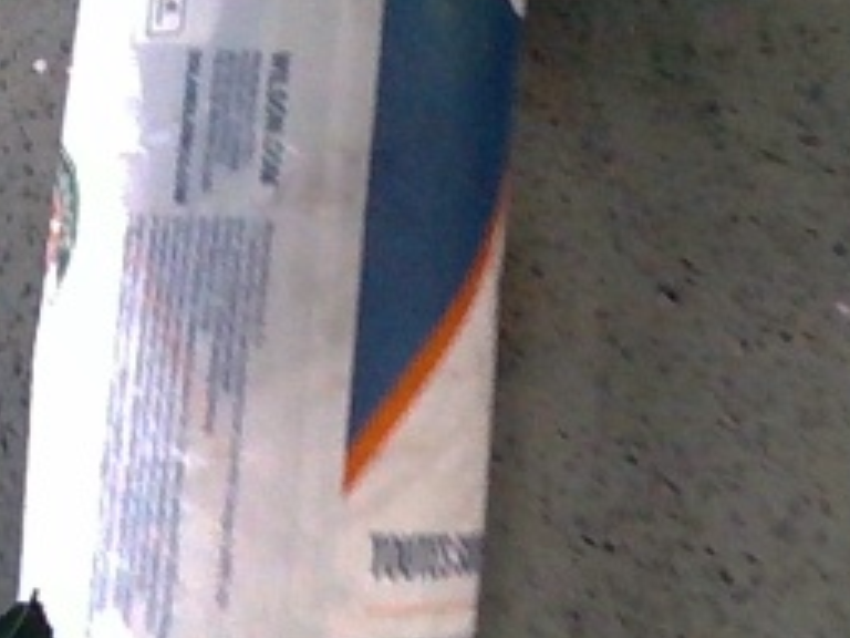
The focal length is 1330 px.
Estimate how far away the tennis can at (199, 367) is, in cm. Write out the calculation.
Physical span ≈ 7.1 cm
Edges: (33, 354), (493, 392)
Span in the image = √((493 − 33)² + (392 − 354)²) = 462 px
Distance = focal length × physical span ÷ span in the image = 1330 × 7.1 ÷ 462 = 20.4 cm
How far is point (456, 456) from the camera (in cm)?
20.2
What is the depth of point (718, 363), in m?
0.24
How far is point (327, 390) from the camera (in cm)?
18.9
